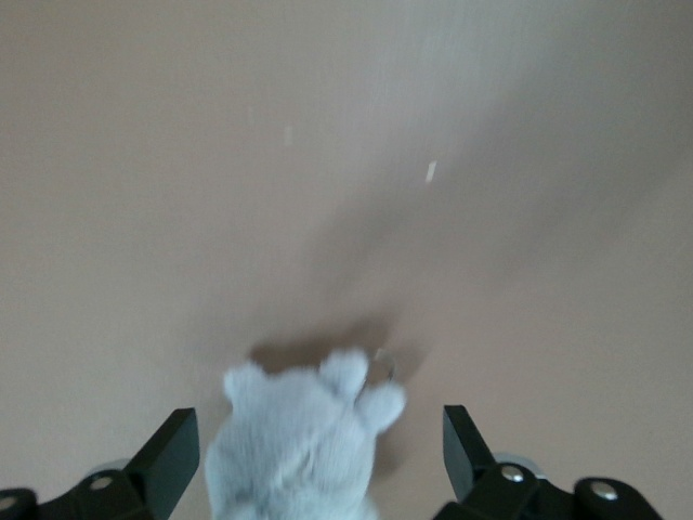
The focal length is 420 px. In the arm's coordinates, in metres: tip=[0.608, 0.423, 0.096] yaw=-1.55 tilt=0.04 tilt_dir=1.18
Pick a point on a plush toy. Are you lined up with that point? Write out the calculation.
Plush toy: at (289, 457)
Where the gripper would land: (330, 365)
Gap right in the picture ≈ -0.017 m
Gap up in the picture ≈ -0.029 m
Picture right, in the arm's axes = (cos(yaw), sin(yaw)) = (cos(-1.55), sin(-1.55)) = (0.021, -1.000)
Picture up, in the arm's axes = (-sin(yaw), cos(yaw)) = (1.000, 0.021)
Move = gap right × picture right + gap up × picture up = -0.017 × (0.021, -1.000) + (-0.029) × (1.000, 0.021) = (-0.029, 0.016) m
New position = tip + move = (0.608, 0.423) + (-0.029, 0.016) = (0.579, 0.439) m
Distance to move = √((-0.029)² + 0.016²) = 0.033 m
Lined up (within 0.02 m)? 0.033 ≥ 0.02, so no
